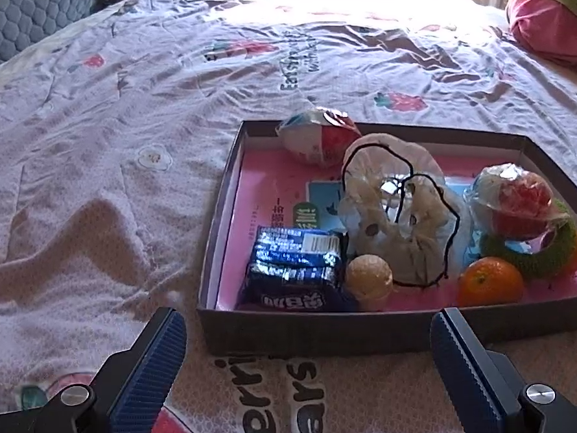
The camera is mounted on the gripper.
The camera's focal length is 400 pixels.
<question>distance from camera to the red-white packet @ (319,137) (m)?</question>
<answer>~0.333 m</answer>
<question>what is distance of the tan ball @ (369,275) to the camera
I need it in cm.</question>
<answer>~21.5 cm</answer>
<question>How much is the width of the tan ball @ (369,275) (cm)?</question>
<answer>~2.6 cm</answer>
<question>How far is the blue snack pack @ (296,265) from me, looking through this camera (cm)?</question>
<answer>~22.3 cm</answer>
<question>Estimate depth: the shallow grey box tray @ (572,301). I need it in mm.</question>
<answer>~204 mm</answer>
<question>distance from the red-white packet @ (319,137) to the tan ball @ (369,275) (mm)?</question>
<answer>~154 mm</answer>
